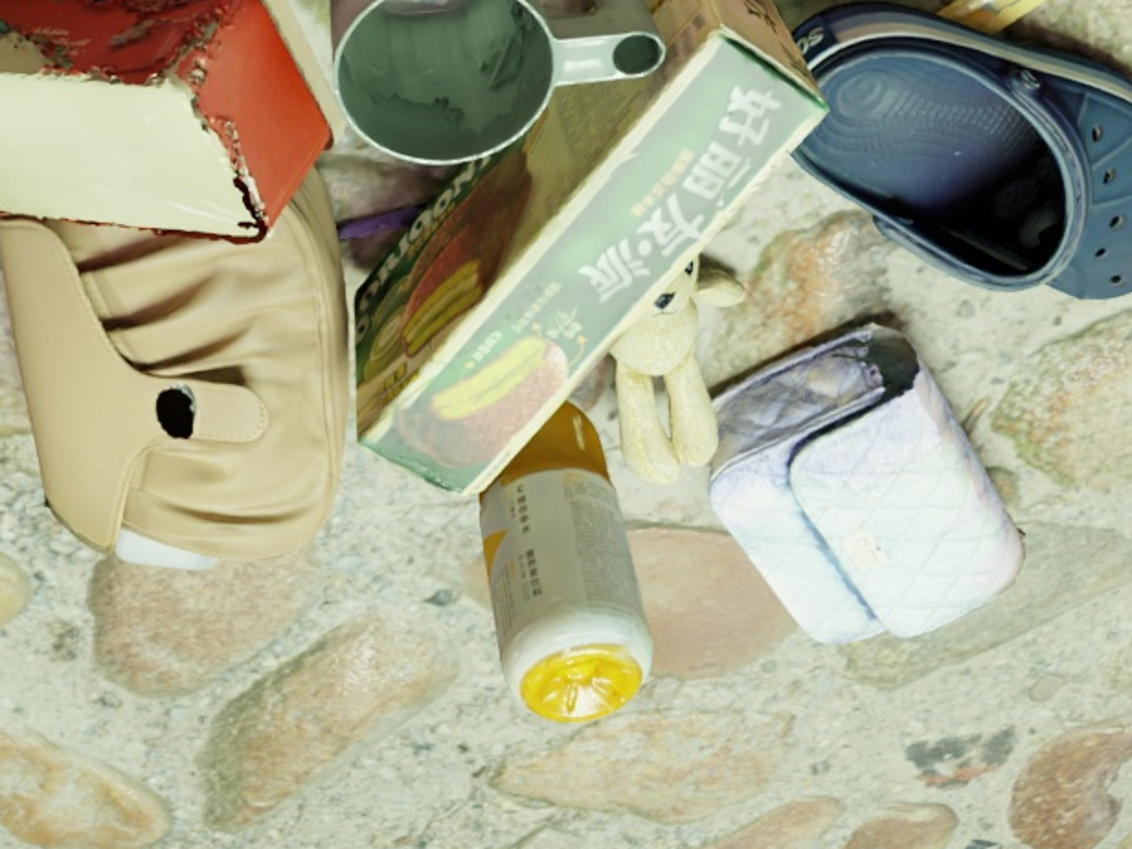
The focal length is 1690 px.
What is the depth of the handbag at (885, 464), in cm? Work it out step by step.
Edges: (778, 359), (927, 632)
True span ~ 16.9 cm
Apparent span = sqrt((927 - 778)**2 + (632 - 359)**2) = 311 px
Distance from the camera = focal length * true span / apparent span = 1690 * 16.9 / 311 = 91.8 cm
